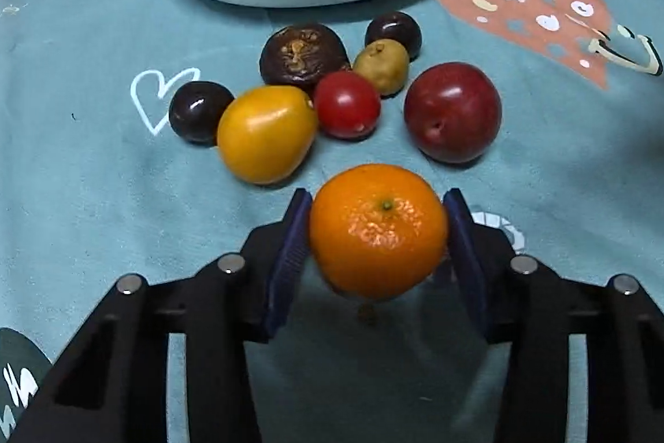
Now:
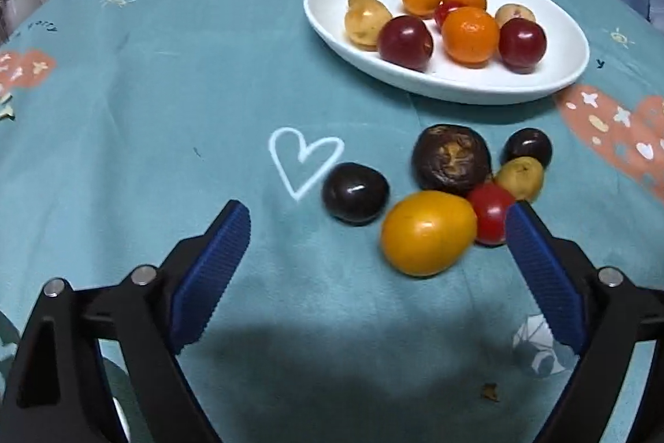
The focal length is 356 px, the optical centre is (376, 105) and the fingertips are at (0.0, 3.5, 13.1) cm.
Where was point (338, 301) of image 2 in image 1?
[194, 225]
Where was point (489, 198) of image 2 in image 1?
[336, 87]
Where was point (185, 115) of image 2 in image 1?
[65, 88]
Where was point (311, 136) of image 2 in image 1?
[170, 73]
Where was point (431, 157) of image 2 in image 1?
[277, 59]
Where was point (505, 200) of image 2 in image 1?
[359, 88]
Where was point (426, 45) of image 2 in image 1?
out of view
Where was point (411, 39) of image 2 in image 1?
out of view
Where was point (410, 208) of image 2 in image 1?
[235, 108]
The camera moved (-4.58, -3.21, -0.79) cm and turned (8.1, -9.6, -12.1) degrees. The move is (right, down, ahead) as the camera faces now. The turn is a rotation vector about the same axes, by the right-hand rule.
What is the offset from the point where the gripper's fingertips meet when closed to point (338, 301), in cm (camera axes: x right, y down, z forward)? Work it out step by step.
Same point in image 1: (194, 225)
Lens distortion: too large to triangulate
Depth by eye ~ 13.5 cm
Right of the camera ~ -1.6 cm
Down from the camera ~ 8.4 cm
From the fingertips = (right, down, depth) - fingertips = (-1.6, 8.4, 13.5) - (0.0, 3.5, 13.1) = (-1.6, 4.9, 0.4) cm
Between the fingers? no
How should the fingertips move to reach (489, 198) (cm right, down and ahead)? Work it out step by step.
Same point in image 1: (336, 87)
Lens distortion: too large to triangulate
Depth by eye ~ 15.6 cm
Right of the camera ~ 5.3 cm
Down from the camera ~ 4.3 cm
From the fingertips = (right, down, depth) - fingertips = (5.3, 4.3, 15.6) - (0.0, 3.5, 13.1) = (5.3, 0.8, 2.5) cm
Between the fingers? no
